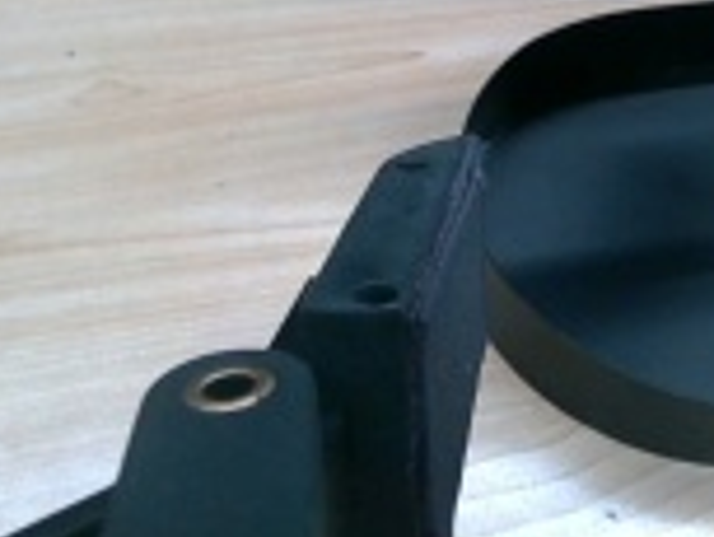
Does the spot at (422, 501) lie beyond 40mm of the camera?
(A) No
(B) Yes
B
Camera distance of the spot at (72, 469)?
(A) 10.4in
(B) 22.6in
A
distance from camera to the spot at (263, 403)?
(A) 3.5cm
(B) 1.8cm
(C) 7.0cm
C
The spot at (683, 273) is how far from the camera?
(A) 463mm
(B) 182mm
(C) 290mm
C
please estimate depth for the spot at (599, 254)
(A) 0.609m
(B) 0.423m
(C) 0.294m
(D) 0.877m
C
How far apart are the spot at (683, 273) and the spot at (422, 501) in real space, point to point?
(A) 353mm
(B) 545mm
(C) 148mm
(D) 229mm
D
